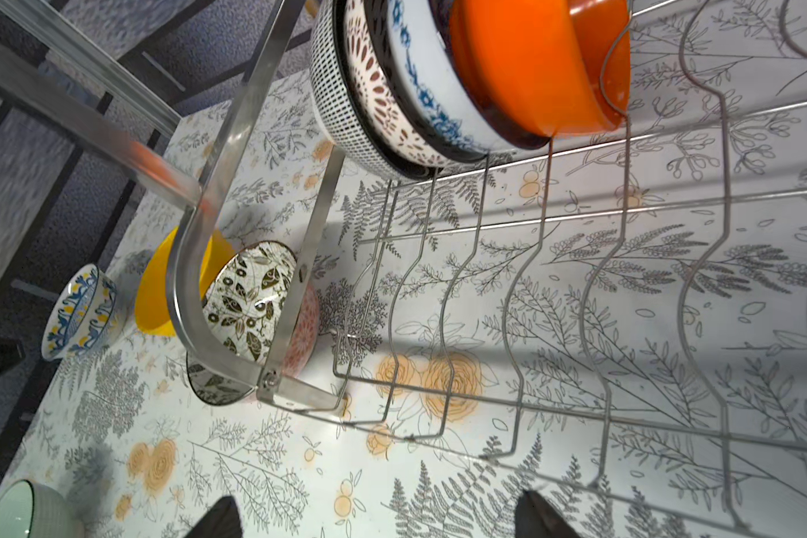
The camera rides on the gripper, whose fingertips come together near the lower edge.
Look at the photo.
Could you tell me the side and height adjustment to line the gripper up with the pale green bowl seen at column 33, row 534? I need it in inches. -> left: 11.3, down: 8.8
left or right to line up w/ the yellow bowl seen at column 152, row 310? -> left
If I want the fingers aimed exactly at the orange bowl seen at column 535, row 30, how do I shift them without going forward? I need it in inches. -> right: 2.3, up: 4.2
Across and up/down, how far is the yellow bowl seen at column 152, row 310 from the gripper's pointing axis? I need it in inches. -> left: 8.5, down: 3.5
